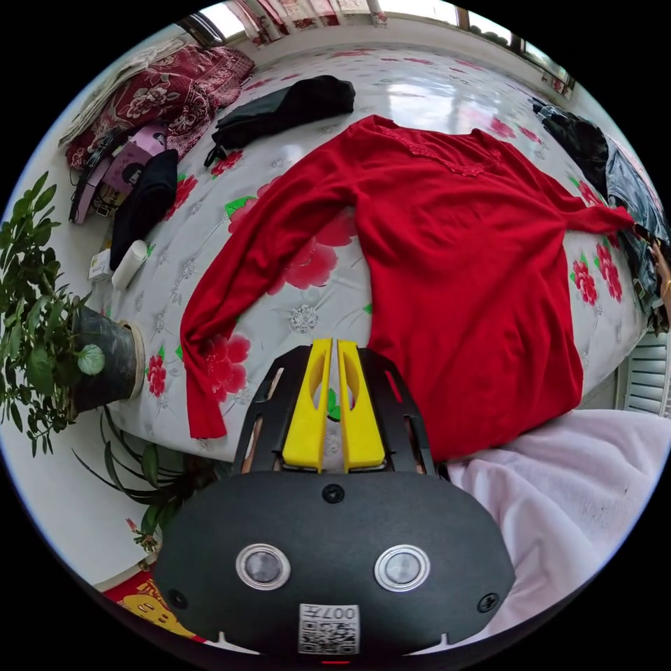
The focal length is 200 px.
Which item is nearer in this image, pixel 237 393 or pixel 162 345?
pixel 237 393

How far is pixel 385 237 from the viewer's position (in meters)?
0.178

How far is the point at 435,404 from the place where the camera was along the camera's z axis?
0.563 feet

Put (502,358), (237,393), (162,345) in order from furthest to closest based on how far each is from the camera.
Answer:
1. (162,345)
2. (237,393)
3. (502,358)

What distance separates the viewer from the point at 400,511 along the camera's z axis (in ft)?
0.131

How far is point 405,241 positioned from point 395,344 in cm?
10.3

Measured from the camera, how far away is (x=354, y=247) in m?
0.197

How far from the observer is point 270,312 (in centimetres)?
21.2

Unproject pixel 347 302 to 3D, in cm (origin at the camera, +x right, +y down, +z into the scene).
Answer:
(1.0, -3.9, 19.6)

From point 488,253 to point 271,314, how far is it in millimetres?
252

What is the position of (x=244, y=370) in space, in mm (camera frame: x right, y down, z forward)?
(-109, 34, 212)

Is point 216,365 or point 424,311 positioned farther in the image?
point 216,365

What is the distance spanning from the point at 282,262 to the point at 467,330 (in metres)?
0.214

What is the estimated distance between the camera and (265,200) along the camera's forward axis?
211mm

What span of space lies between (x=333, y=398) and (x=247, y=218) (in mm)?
249

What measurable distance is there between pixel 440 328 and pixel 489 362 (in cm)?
6.4

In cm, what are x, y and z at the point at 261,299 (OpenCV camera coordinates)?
(-8.8, -4.8, 21.5)

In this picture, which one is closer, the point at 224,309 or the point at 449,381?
the point at 449,381

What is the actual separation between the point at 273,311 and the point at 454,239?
0.215m

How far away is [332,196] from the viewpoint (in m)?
0.191

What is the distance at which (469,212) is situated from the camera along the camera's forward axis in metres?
0.167

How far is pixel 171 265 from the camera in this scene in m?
0.253

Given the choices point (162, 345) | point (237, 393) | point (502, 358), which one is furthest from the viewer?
point (162, 345)
